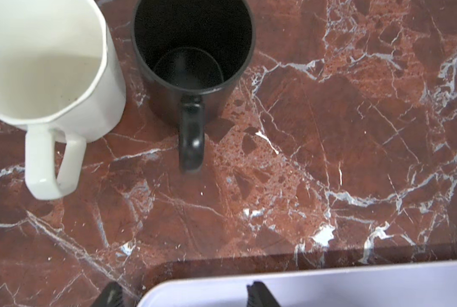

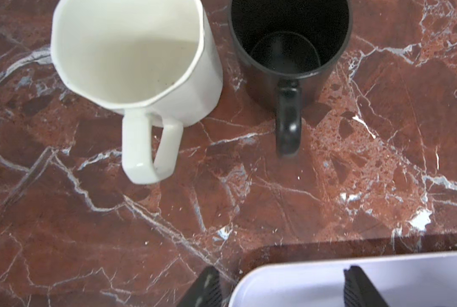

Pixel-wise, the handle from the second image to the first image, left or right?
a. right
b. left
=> b
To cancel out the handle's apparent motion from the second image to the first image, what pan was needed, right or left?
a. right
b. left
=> b
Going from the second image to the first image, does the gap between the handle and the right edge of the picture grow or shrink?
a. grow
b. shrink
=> a
